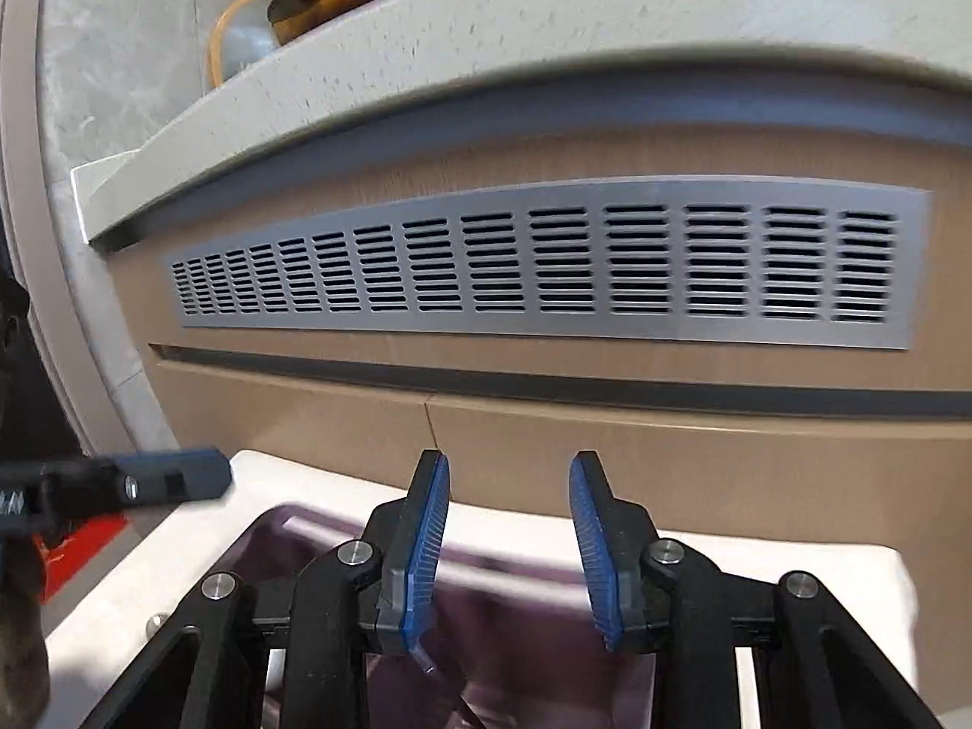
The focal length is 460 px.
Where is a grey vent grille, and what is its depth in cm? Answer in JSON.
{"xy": [546, 264], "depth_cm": 22.8}
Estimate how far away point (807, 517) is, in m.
0.23
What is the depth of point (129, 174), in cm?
30.7
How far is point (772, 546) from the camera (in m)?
0.24
